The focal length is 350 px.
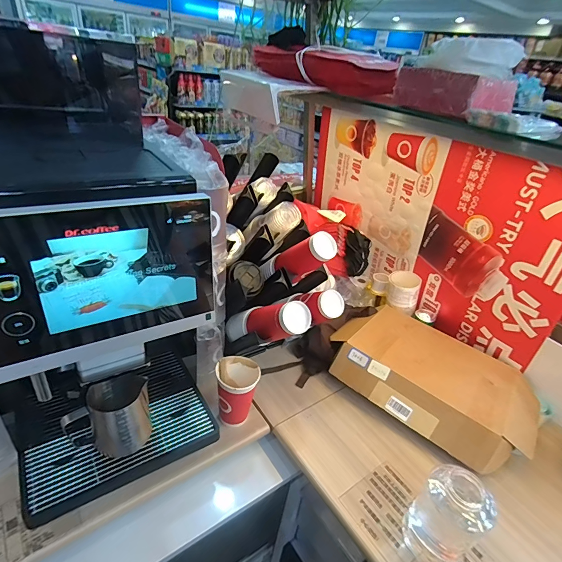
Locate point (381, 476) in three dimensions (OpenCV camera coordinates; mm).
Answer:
(194, 378, 683)

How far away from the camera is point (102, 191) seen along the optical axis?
19.33 inches

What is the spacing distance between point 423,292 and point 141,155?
0.80m

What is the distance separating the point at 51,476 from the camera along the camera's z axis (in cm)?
54.2

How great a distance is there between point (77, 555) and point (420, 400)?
26.61 inches

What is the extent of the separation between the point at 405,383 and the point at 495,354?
30.2cm

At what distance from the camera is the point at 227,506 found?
686 millimetres

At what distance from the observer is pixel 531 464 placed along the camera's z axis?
0.73m

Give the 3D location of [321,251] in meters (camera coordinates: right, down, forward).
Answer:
(0.085, -0.061, 0.739)

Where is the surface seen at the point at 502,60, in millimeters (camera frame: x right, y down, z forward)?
(336, -335, 537)

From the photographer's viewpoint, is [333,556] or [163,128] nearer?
[163,128]

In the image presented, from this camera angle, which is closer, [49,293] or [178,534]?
[49,293]

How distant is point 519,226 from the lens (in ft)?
2.46

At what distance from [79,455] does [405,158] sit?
0.95 meters

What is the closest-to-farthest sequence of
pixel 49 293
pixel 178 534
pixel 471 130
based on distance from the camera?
pixel 49 293, pixel 471 130, pixel 178 534

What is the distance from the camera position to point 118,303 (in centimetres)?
41.2

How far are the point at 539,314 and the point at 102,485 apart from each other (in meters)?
0.91

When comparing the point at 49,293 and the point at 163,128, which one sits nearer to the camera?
the point at 49,293

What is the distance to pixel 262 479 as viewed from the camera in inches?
28.15

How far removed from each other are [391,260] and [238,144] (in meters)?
0.60

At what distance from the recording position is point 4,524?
1.792 ft

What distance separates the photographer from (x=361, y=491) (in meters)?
0.66

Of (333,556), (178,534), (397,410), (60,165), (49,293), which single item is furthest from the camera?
(333,556)
